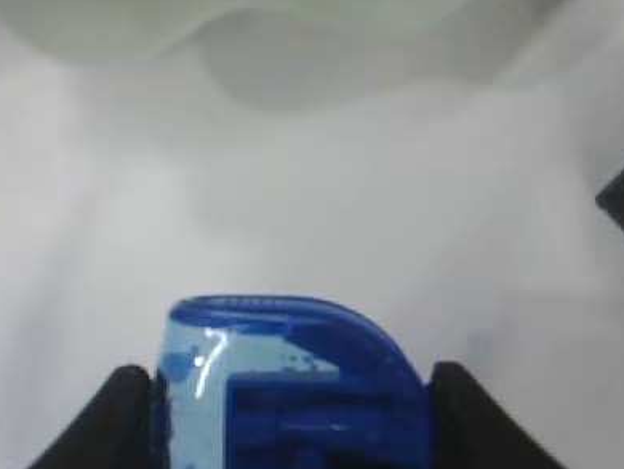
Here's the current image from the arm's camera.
From where the picture was taken, the point at (500, 362) is about 214 millimeters away.
The point at (349, 128) lies at roughly 215 millimeters from the camera.
Of the two, the point at (20, 156) and the point at (261, 380), the one nearest the camera is the point at (261, 380).
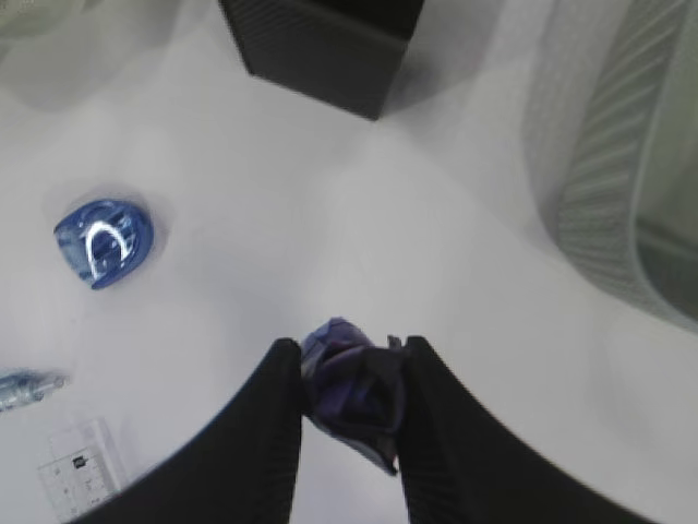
From where the picture was taken, the point at (98, 486) is about 271 millimeters away.
The point at (476, 241) lies at roughly 282 millimeters from the camera.
Of the two, the point at (503, 210) and the point at (581, 179), the one nearest the camera is the point at (581, 179).
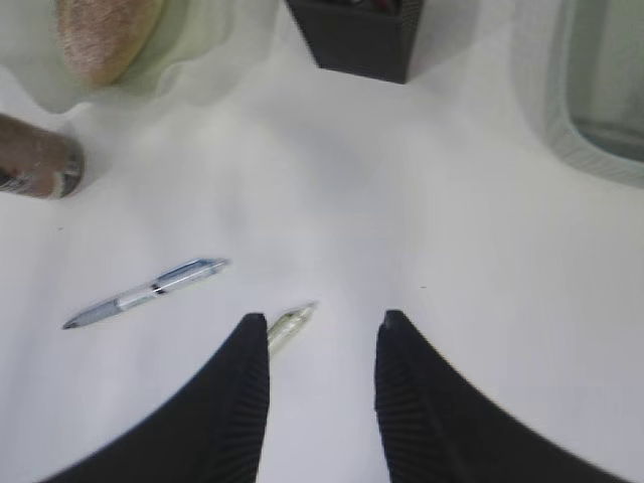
From where the picture was taken, the point at (397, 95) is about 383 millimeters away.
The point at (551, 179) lies at roughly 356 millimeters from the camera.
Of the two, the point at (429, 468) and the point at (50, 138), the one nearest the camera is the point at (429, 468).
